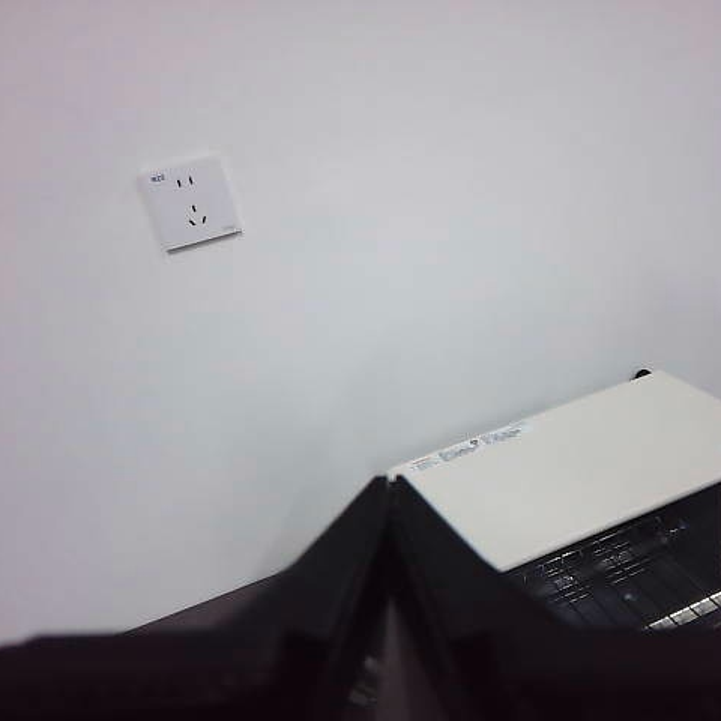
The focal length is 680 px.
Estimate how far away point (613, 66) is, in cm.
85.8
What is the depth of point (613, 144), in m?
0.893
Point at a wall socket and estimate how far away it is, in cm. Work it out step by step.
Pixel: (188, 199)
Edge pixels: (151, 213), (228, 193)
Size in pixels = sqrt((228 - 151)**2 + (213 - 193)**2) = 80 px
Actual size ~ 8.6 cm
Depth = focal length * actual size / size in pixels = 680 * 8.6 / 80 = 73.1 cm
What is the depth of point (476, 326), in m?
0.919
